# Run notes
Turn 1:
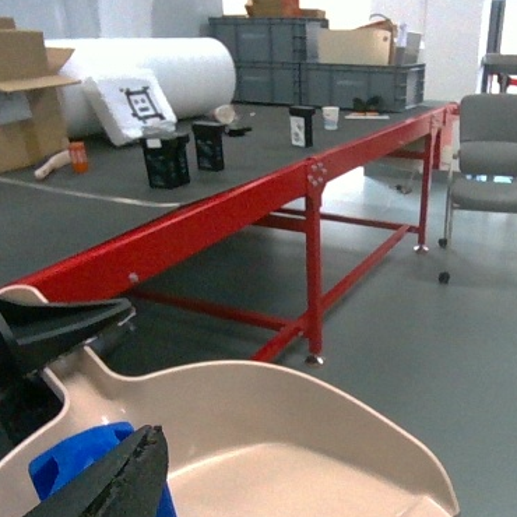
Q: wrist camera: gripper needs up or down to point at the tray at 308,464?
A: down
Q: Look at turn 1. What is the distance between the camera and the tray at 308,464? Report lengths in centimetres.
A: 33.0 cm
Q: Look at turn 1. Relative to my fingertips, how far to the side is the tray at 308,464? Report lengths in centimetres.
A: 3.2 cm left
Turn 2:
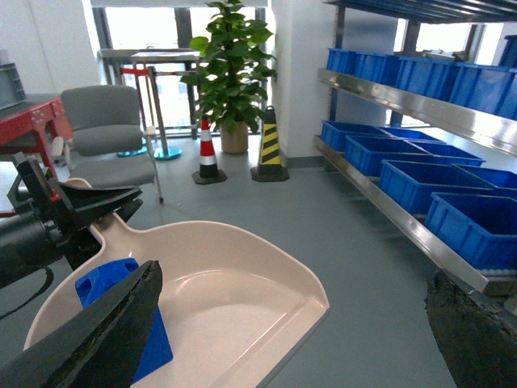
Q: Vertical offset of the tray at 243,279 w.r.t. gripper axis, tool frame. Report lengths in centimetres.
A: 15.9 cm down
